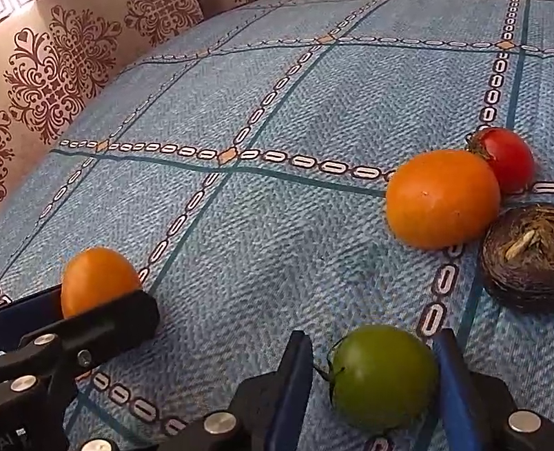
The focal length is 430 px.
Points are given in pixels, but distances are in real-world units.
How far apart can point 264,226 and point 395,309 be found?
0.226ft

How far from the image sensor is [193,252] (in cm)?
18.5

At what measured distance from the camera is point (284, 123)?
22.5 cm

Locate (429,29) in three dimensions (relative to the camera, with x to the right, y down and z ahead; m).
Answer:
(0.102, -0.141, 0.265)

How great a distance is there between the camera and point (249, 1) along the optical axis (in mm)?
602

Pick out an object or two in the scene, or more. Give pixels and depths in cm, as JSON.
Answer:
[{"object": "green tomato", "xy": [382, 376], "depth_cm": 9.8}, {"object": "red tomato", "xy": [505, 158], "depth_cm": 13.7}, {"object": "beige curtain", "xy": [53, 55], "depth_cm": 36.9}]

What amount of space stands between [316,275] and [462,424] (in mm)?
90

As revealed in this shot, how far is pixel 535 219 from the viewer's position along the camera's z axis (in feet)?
0.37

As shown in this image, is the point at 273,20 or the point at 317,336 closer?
the point at 317,336

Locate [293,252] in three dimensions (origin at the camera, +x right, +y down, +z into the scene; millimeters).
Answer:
(7, 10, 168)

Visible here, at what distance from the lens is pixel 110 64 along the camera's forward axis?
537 mm

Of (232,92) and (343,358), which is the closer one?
(343,358)

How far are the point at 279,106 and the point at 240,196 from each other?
0.07 m

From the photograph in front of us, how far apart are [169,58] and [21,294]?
265 mm

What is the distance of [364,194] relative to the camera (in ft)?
0.58

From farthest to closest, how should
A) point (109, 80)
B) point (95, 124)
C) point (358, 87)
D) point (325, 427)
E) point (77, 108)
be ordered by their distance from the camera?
point (109, 80) → point (77, 108) → point (95, 124) → point (358, 87) → point (325, 427)

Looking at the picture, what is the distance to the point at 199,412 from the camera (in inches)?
5.32

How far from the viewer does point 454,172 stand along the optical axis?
0.420ft
